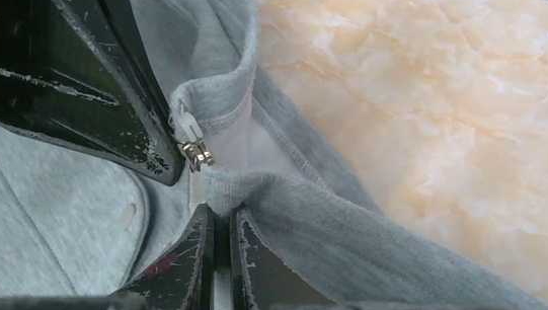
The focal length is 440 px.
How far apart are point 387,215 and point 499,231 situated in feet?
0.18

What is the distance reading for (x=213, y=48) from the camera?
231 mm

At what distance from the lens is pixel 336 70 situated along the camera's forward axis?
283mm

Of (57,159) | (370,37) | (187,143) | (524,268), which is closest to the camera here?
(187,143)

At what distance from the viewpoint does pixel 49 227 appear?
0.25 m

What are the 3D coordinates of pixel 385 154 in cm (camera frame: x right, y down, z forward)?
(6.3, 0.0, 25.6)

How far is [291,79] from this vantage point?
0.28 metres

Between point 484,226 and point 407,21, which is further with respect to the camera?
point 407,21

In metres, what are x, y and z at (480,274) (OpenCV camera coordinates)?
(0.098, 0.057, 0.216)

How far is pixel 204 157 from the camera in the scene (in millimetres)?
155

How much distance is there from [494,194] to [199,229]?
0.603 feet

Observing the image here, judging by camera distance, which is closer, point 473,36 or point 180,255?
point 180,255

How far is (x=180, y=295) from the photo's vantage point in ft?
0.25

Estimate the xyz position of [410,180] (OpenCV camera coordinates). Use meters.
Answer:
(0.075, 0.014, 0.248)

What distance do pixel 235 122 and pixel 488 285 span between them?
0.14m

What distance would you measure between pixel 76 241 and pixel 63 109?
0.11 metres

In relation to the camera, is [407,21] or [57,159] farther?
[407,21]

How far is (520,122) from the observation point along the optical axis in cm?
25.5

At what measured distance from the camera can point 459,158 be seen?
0.25 meters

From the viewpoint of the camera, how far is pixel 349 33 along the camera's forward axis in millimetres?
293

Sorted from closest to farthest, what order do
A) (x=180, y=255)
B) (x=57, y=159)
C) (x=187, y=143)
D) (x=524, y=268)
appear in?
(x=180, y=255) < (x=187, y=143) < (x=524, y=268) < (x=57, y=159)

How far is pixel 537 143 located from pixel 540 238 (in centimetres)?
5.3

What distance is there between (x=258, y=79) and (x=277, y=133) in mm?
43
